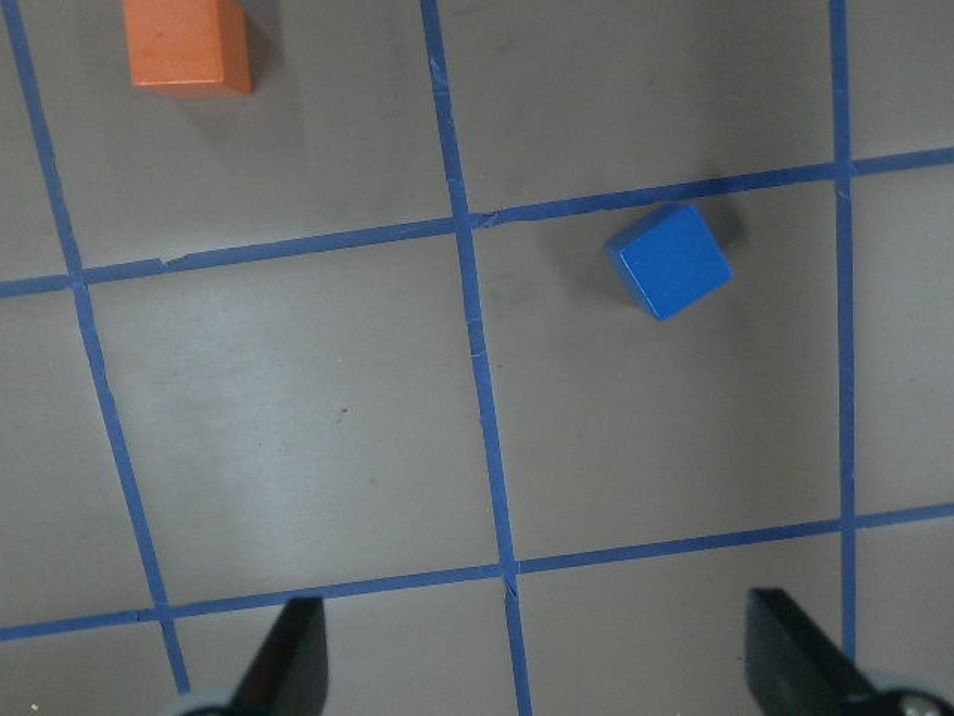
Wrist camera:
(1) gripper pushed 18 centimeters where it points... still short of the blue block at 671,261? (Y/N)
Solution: Y
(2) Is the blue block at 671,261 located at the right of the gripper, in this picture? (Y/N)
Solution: Y
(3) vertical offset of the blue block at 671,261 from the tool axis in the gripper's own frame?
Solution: 8.6 centimeters up
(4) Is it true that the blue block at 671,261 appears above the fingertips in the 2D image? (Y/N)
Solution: Y
